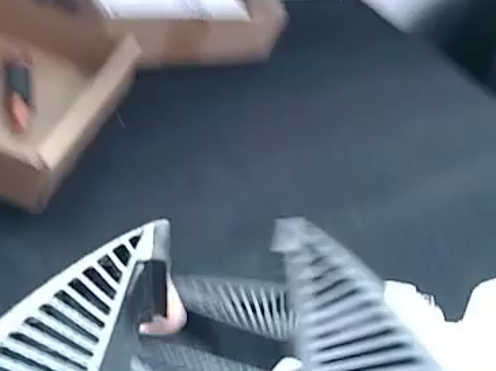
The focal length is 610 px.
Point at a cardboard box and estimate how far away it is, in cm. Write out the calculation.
Location: (195, 37)
Endpoints: (52, 3), (284, 12)
Apparent size = sqrt((284 - 52)^2 + (12 - 3)^2) = 232 px
Physical size: about 22.4 cm
Depth = focal length * physical size / apparent size = 610 * 22.4 / 232 = 58.9 cm
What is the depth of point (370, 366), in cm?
8.7
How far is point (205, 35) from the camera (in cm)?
56.8
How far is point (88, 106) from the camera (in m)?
0.41
